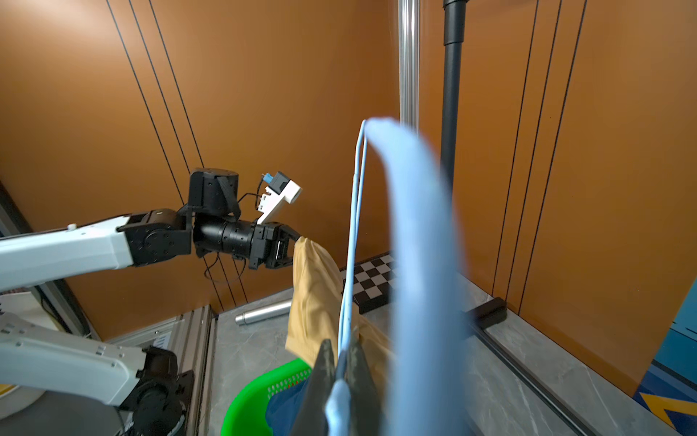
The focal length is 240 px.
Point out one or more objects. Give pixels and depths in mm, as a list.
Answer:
- metal tube [264,313]: 664 mm

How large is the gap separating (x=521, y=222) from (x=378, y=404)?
625 mm

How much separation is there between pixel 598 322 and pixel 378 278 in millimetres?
454

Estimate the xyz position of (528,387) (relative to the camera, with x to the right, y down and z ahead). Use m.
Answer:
(0.337, 0.293, 0.439)

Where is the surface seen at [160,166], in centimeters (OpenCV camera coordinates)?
(-44.3, -10.5, 59.8)

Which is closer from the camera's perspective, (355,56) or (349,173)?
(355,56)

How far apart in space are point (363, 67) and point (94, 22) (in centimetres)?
59.6

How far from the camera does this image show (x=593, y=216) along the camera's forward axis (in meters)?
0.43

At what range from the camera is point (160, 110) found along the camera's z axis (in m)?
0.56

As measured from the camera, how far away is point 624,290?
413mm

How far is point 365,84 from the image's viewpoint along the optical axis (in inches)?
28.05

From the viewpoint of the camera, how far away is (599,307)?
449mm

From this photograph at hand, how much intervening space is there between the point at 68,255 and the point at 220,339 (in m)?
0.42

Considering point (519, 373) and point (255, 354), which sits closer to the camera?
point (519, 373)

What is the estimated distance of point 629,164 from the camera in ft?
1.22

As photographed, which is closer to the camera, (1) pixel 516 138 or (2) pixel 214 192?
(2) pixel 214 192

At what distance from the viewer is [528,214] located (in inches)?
20.82

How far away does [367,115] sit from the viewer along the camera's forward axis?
74.5 cm
